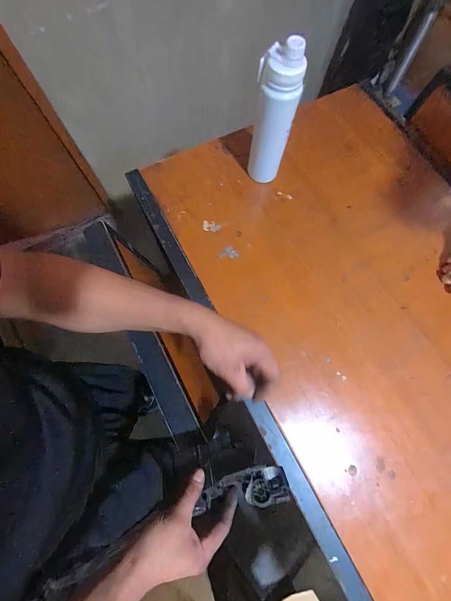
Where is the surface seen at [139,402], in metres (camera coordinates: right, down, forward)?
(-0.176, 0.210, 0.511)

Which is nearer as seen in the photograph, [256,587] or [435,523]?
[435,523]

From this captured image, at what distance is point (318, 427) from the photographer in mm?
503

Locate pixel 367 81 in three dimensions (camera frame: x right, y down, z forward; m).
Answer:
(0.900, -1.393, 1.582)

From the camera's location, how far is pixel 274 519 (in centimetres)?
111.8

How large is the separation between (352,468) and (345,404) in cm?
11.3

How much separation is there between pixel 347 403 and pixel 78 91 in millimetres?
1140

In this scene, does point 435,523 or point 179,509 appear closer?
point 179,509

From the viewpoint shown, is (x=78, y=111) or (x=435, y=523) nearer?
(x=435, y=523)

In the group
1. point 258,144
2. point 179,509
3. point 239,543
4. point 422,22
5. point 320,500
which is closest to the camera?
point 179,509

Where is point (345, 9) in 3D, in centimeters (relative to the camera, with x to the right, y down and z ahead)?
(89.0, -215.1, 184.4)

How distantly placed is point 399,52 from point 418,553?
2.613 meters

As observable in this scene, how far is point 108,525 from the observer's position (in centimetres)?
43.0

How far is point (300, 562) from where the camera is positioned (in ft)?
3.259

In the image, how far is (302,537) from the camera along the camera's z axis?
104.9 centimetres

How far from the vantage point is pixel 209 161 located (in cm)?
69.4

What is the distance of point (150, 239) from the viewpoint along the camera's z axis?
670 mm

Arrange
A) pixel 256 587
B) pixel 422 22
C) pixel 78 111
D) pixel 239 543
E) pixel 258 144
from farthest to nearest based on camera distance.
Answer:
pixel 422 22
pixel 239 543
pixel 256 587
pixel 78 111
pixel 258 144

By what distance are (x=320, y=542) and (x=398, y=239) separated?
26.41 inches

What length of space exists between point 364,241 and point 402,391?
352 millimetres

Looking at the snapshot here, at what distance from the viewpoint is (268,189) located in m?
0.667

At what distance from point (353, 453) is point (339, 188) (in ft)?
1.947

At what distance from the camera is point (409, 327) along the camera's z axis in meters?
0.575
